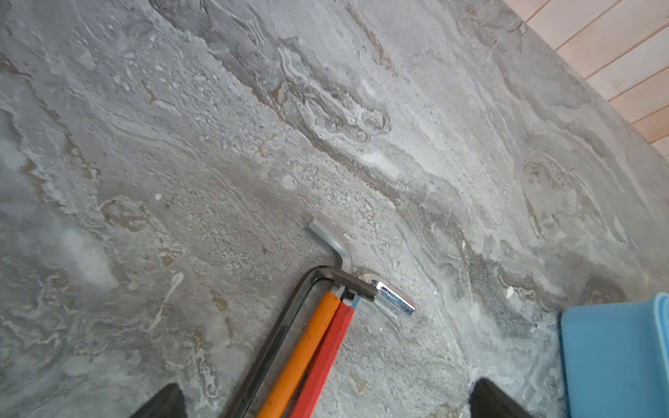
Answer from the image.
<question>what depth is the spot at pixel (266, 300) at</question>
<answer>Somewhere near 169mm.</answer>
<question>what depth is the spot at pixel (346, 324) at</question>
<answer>Somewhere near 177mm.</answer>
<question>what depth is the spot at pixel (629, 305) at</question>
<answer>Somewhere near 242mm.</answer>
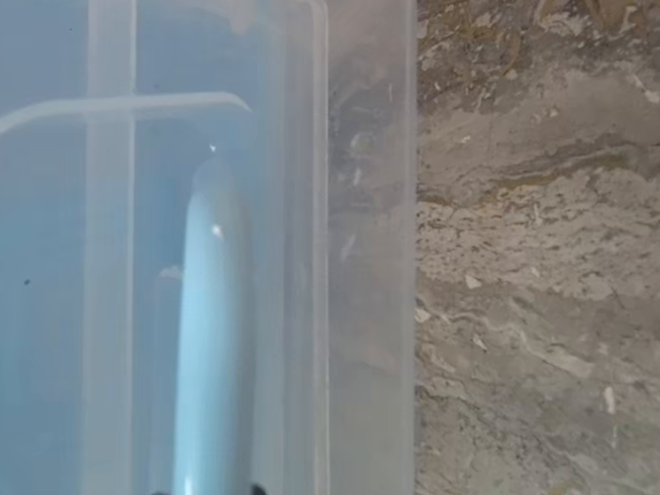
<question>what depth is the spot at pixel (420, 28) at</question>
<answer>Somewhere near 219mm.</answer>
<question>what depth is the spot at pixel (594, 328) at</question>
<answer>Somewhere near 194mm.</answer>
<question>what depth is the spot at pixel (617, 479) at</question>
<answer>Somewhere near 190mm.</answer>
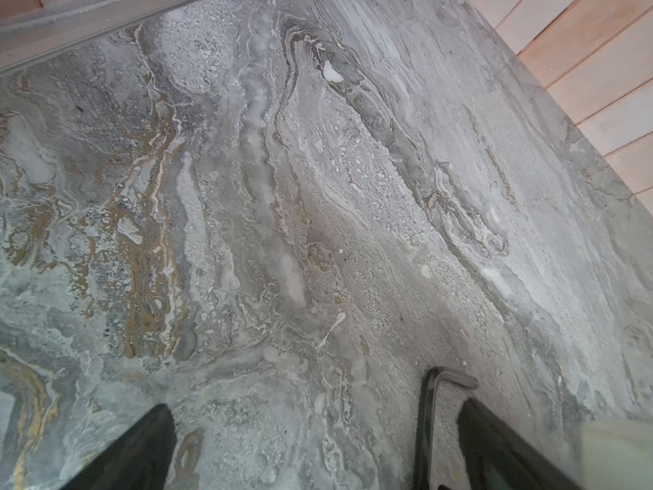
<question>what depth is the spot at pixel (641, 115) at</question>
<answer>Somewhere near 424mm.</answer>
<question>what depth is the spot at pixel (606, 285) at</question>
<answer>Somewhere near 347mm.</answer>
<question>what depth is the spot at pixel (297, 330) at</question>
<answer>Somewhere near 181mm.</answer>
